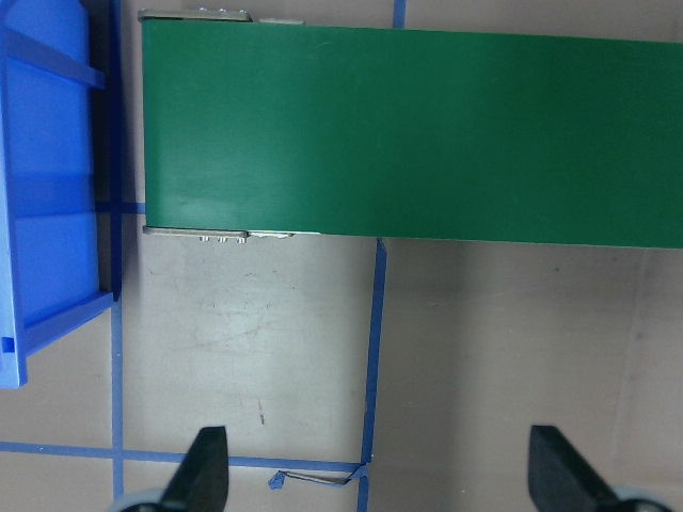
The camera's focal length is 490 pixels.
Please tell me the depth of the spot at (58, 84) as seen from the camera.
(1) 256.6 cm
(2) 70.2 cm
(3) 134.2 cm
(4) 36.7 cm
4
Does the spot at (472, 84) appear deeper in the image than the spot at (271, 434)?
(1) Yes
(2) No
2
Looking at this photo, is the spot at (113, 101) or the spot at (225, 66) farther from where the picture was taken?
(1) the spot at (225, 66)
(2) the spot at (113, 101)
2
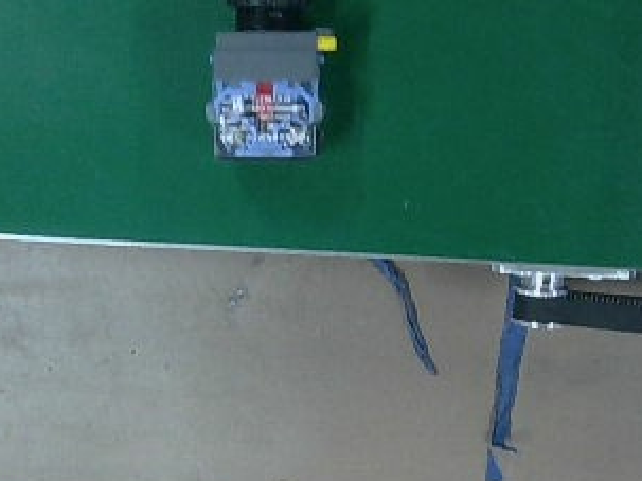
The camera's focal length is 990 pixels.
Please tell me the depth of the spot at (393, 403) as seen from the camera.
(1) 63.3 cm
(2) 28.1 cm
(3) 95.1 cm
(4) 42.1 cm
4
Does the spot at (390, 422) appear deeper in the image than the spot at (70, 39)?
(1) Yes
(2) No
1
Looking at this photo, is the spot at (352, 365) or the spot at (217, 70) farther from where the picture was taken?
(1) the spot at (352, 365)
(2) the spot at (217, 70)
1
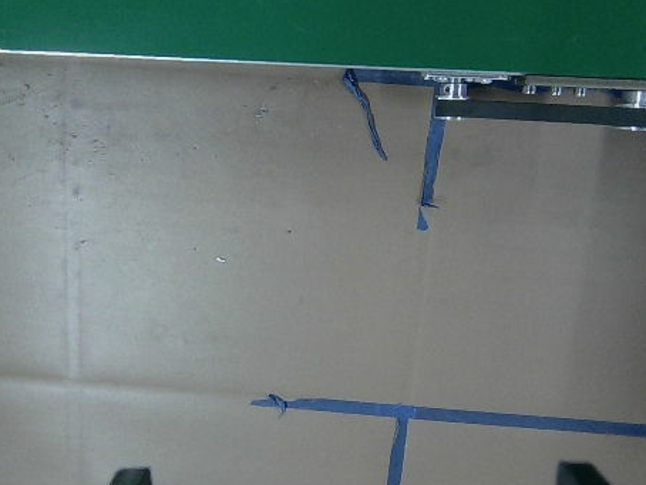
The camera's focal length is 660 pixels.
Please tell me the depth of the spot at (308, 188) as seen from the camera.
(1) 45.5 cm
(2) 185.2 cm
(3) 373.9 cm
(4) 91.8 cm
1
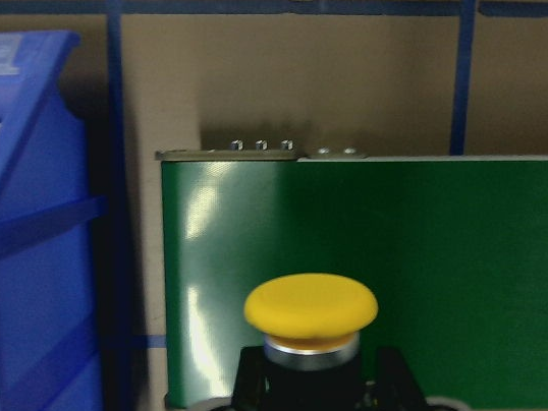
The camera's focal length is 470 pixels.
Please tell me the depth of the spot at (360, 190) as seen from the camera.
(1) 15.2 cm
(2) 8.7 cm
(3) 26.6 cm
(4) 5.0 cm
3
